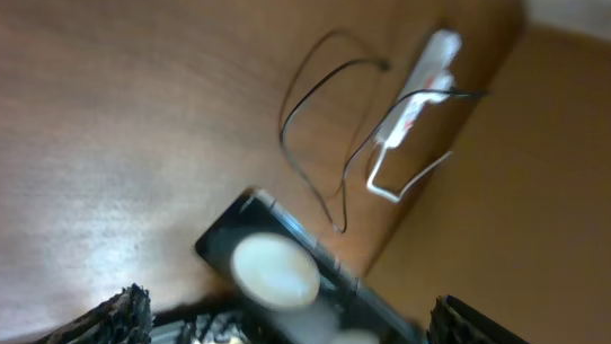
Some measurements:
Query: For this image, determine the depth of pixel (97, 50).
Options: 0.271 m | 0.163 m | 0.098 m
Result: 0.271 m
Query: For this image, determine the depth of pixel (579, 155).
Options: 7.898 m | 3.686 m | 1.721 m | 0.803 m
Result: 0.803 m
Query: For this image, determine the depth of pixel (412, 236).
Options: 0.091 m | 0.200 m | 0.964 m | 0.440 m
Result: 0.964 m
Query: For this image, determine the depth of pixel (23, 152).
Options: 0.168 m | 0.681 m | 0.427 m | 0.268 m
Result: 0.268 m
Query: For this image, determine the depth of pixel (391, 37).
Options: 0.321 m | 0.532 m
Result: 0.532 m
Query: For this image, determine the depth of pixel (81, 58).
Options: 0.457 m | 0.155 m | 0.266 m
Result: 0.266 m
